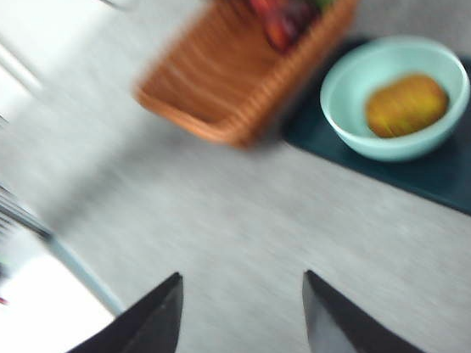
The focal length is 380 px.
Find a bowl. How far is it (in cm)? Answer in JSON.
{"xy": [382, 61], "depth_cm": 37.8}
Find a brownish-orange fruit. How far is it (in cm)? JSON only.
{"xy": [402, 108], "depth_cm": 34.1}
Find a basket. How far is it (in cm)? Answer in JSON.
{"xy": [220, 83], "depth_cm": 51.1}
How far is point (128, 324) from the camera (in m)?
0.088
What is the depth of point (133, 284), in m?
0.409
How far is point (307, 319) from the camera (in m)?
0.112
